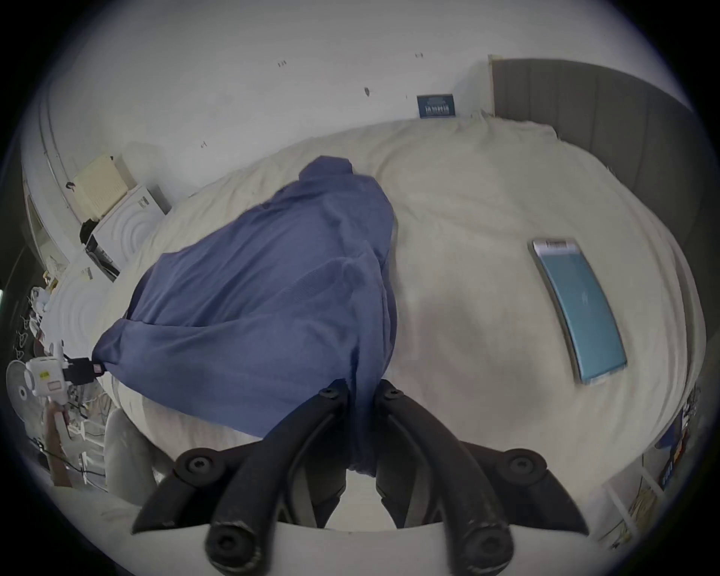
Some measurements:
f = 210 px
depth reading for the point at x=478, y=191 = 26.4 cm
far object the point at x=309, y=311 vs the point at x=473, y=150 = the point at x=473, y=150
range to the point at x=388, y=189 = 31.4 cm
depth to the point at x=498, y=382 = 12.9 cm
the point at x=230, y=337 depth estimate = 19.6 cm
